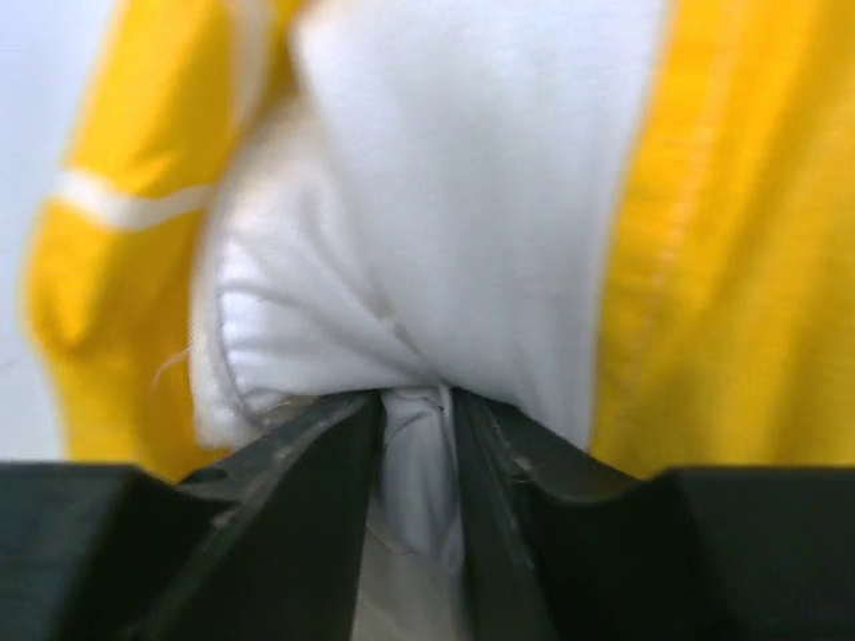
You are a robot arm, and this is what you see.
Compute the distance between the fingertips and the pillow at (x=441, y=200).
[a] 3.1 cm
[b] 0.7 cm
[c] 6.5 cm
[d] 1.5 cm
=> [c] 6.5 cm
